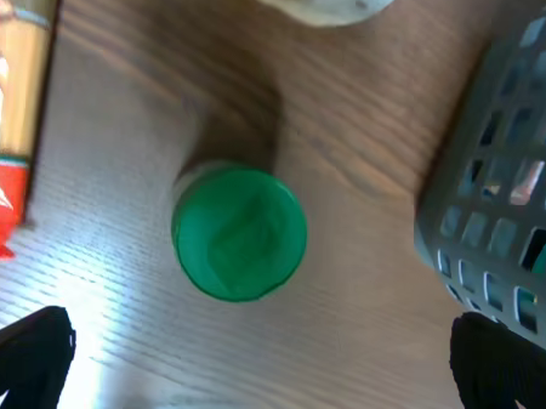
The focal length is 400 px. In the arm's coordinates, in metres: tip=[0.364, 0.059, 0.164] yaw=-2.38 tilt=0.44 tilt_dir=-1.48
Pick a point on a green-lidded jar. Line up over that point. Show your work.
Green-lidded jar: at (238, 216)
Going straight down, the gripper lands at: (203, 240)
Gap right in the picture ~ 0.017 m
Gap up in the picture ~ 0.010 m
Picture right, in the arm's axes = (cos(yaw), sin(yaw)) = (cos(-2.38), sin(-2.38)) = (-0.724, -0.690)
Picture up, in the arm's axes = (-sin(yaw), cos(yaw)) = (0.690, -0.724)
Move = gap right * picture right + gap up * picture up = 0.017 * (-0.724, -0.690) + 0.010 * (0.690, -0.724) = (-0.005, -0.019) m
Goal = tip + move = (0.364, 0.059) + (-0.005, -0.019) = (0.359, 0.040) m
Length of the move = sqrt((-0.005)**2 + (-0.019)**2) = 0.01965 m
Lined up already (within 0.02 m)? 0.01965 < 0.02, so yes
